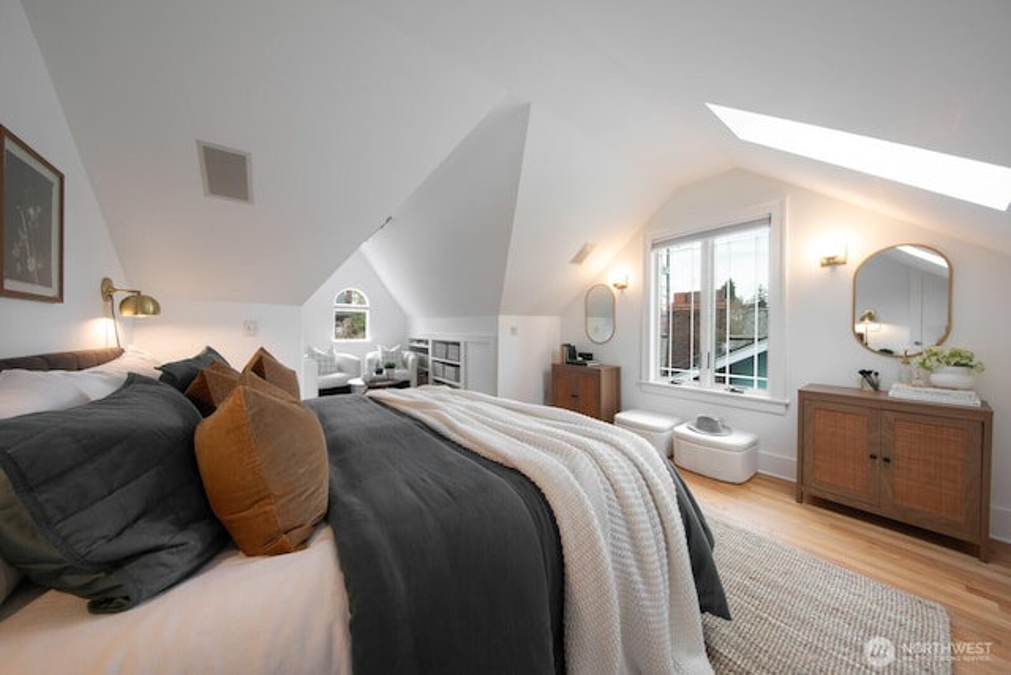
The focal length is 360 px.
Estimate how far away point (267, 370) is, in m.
1.87
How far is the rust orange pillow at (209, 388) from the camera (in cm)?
138.5
